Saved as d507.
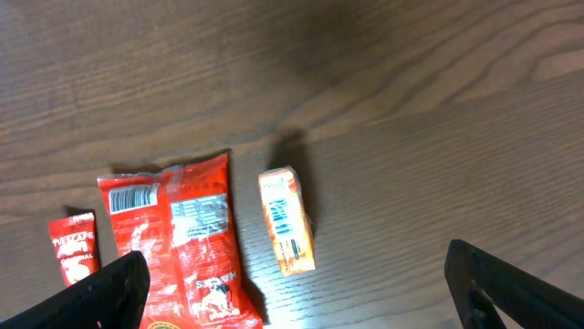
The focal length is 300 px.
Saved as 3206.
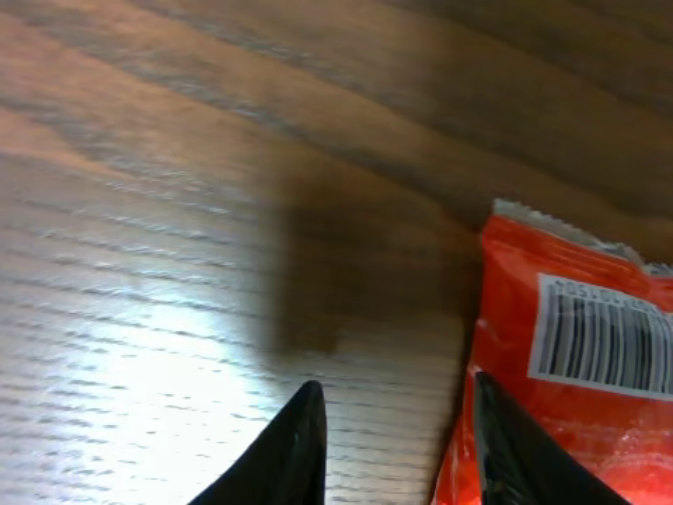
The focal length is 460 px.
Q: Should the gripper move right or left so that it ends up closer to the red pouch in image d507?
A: Left.
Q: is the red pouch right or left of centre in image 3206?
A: Right.
